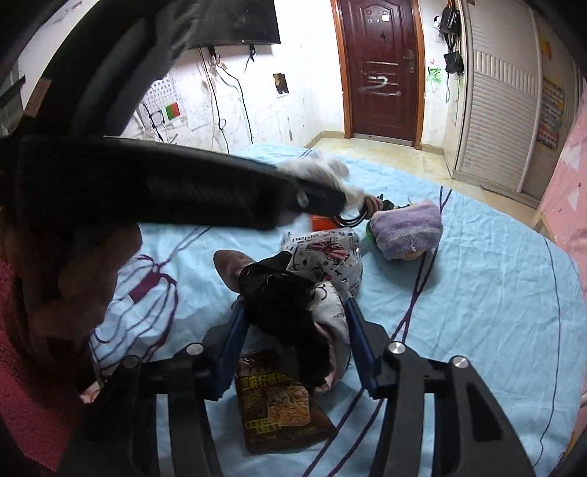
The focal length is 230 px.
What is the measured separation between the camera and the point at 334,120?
228.8 cm

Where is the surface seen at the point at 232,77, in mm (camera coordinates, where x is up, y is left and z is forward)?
(1026, 365, 1010)

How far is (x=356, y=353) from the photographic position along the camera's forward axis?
88mm

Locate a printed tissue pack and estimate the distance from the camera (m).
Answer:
(327,253), 0.134 m

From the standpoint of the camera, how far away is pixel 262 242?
20.0 cm

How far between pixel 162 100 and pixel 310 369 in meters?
1.117

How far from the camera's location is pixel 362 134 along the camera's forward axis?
2293 millimetres

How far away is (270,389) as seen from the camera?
0.333 ft

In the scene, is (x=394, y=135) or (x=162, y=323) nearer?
(x=162, y=323)

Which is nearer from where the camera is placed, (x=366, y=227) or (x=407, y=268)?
(x=407, y=268)

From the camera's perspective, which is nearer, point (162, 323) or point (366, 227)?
point (162, 323)

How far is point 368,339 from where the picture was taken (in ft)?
0.270

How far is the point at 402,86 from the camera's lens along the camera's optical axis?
166.0 centimetres

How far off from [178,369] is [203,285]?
0.384 feet

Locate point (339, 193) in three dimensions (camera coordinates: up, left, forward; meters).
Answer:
(0.030, -0.024, 0.113)

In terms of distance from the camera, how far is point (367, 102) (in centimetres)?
197.8

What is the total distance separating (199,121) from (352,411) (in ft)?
4.076

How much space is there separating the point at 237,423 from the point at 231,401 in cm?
1.5

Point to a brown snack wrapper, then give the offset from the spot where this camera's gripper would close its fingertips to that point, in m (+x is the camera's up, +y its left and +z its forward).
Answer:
[279, 404], offset (-0.041, 0.009, -0.034)

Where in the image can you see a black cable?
[352, 218]
